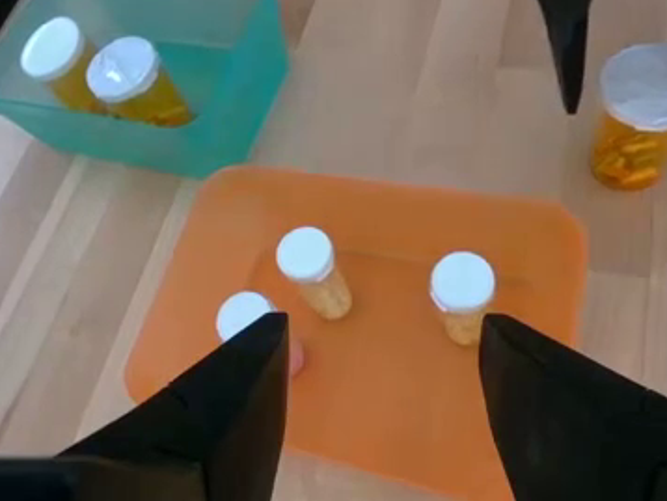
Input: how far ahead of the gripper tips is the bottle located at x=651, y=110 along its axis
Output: approximately 183 mm
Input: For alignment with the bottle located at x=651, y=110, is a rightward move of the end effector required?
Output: yes
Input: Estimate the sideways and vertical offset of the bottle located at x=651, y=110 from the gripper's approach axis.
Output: 137 mm right; 20 mm up
